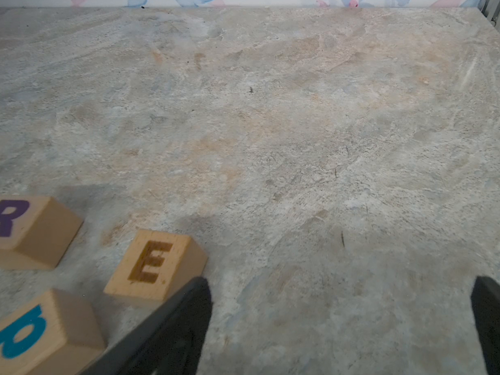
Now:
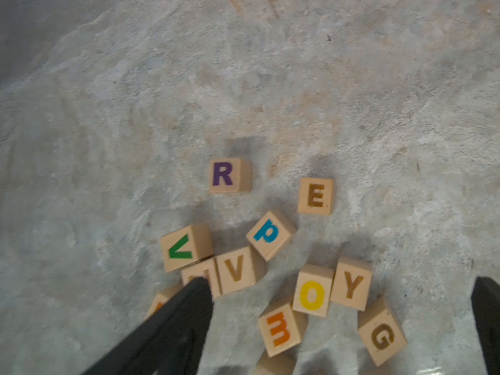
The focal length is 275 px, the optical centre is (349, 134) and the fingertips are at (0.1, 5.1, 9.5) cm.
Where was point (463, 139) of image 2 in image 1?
[407, 204]
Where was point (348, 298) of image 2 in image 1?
out of view
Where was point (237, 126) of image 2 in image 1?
[90, 170]
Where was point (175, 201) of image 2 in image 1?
out of view
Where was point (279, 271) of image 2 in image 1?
out of view
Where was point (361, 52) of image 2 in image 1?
[285, 104]
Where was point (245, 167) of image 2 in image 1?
[55, 214]
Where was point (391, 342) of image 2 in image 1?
out of view
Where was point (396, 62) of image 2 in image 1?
[324, 116]
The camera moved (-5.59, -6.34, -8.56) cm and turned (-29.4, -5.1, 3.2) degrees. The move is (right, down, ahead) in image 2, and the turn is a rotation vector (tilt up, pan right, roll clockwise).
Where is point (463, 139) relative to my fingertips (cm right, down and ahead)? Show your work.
In image 1: (407, 204)
Lens distortion: small
Without the rotation = (407, 204) rotated by (29.4, 5.1, -3.2) degrees = (434, 55)
Disparity in y = 55 - 139 = -84 px
Pixels from centre = 55 - 134 = -79 px
Depth = (focal length * move down - pixels from centre * move ahead) / disparity = (275 * (-6.34) - (-79) * (-8.56)) / (-84) = (-1743.5 - 676.24) / (-84) = -2419.74 / (-84) = 28.8 cm
Right of the camera = (x - centre x) * depth / focal length = (463 - 349) * 28.8 / 275 = 11.9 cm
Down from the camera = (y - centre y) * depth / focal length = (139 - 134) * 28.8 / 275 = 0.5 cm
Offset = (right, down, depth) - fingertips = (11.9, 0.5, 28.8) - (0.1, 5.1, 9.5) = (11.8, -4.6, 19.3) cm
Would closing now pinch that exact spot? no
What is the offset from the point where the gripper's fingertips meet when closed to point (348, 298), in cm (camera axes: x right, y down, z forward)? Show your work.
In image 1: out of view, so can't triangulate
Depth by eye ≈ 22.7 cm
Right of the camera ≈ -0.1 cm
Down from the camera ≈ 12.6 cm
Offset = (right, down, depth) - fingertips = (-0.1, 12.6, 22.7) - (0.1, 5.1, 9.5) = (-0.2, 7.5, 13.2) cm
Would closing now pinch that exact spot? no
